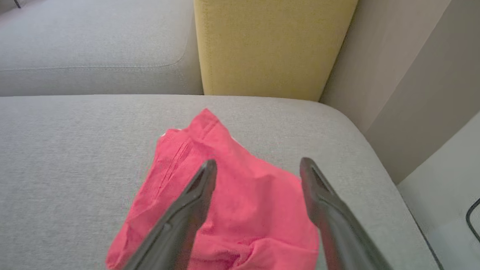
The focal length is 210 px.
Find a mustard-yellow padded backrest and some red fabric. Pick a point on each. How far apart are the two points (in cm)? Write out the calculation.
Mustard-yellow padded backrest: pixel (272, 23), depth ≈ 37.0 cm
Red fabric: pixel (255, 245), depth ≈ 15.7 cm
Gap in the image plane ≈ 30.3 cm
Depth gap = 37.0 - 15.7 = 21.3 cm
Distance = √(gap in the image plane² + depth gap²) = √(30.3² + 21.3²) = 37.0 cm
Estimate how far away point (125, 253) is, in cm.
13.8
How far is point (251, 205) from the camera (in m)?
0.17
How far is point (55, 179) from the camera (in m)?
0.22
